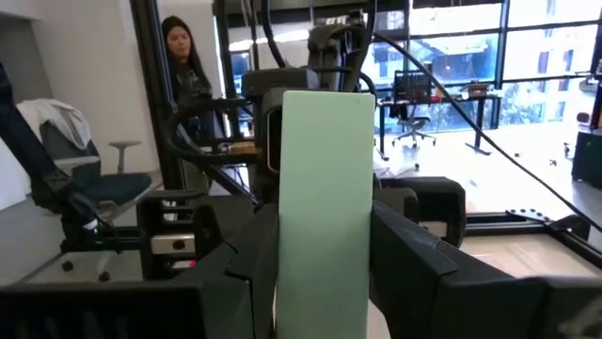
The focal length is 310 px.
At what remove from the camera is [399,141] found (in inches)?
166.74

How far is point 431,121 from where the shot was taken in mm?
3906

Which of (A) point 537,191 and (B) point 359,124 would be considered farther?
(A) point 537,191

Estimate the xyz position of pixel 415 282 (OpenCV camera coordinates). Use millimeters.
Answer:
(27, 26, 70)

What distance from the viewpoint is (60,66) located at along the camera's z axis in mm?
3070

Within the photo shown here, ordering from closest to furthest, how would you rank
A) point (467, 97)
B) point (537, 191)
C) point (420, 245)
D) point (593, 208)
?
point (420, 245) < point (593, 208) < point (537, 191) < point (467, 97)

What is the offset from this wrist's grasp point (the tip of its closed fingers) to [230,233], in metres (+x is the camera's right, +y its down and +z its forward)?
(-0.044, 0.014, 0.040)

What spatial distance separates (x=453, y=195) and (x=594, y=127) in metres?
4.063

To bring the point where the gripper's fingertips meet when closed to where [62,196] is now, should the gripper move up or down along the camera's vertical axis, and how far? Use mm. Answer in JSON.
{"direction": "down", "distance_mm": 42}

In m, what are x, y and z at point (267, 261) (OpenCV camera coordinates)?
(-0.008, 0.024, 0.076)

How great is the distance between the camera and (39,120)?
180.5 centimetres

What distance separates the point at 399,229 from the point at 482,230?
1.979ft

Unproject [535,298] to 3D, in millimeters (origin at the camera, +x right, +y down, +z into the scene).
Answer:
(31, 18, 40)

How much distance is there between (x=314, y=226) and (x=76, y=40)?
389.8 cm

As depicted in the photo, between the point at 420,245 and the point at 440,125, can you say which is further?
the point at 440,125

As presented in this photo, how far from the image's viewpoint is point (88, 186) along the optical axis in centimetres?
207.7

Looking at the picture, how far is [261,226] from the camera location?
0.083m

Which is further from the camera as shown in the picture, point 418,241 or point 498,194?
point 498,194

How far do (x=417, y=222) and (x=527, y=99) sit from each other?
479.9cm

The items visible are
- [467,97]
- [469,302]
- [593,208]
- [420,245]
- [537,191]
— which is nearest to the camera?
[469,302]

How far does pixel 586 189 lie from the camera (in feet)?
8.495

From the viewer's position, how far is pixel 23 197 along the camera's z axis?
3.213 metres

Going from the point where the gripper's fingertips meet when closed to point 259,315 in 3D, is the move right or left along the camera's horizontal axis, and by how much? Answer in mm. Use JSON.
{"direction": "left", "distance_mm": 20}

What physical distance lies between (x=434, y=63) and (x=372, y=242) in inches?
175.62

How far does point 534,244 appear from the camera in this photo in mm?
540

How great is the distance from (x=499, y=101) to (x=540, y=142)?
27.63 inches

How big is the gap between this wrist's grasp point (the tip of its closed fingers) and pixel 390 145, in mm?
4173
